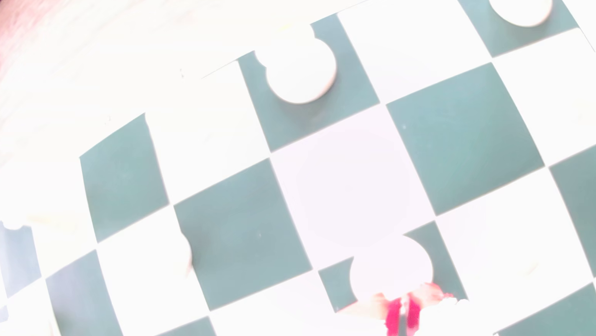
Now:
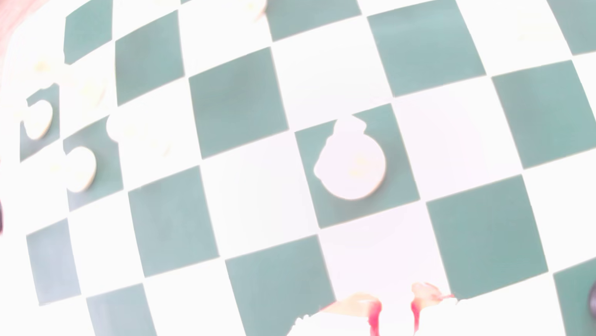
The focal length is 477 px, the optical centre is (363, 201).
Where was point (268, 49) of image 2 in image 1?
[207, 320]
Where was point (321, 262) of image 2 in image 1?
out of view
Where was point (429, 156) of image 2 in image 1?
out of view
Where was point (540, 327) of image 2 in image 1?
out of view
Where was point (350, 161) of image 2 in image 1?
out of view
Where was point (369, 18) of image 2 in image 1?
[322, 273]
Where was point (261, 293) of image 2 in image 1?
out of view
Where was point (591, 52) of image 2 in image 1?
out of view
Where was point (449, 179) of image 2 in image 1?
out of view
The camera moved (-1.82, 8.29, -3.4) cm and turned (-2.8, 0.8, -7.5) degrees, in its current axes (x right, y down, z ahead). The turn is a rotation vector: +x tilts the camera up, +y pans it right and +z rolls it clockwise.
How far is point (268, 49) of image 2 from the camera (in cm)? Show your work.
Same point in image 1: (207, 320)
Lens distortion: too large to triangulate
Depth by eye: about 17.3 cm
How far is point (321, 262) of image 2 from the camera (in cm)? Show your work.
Same point in image 1: out of view, so can't triangulate
Depth by eye: about 16.2 cm
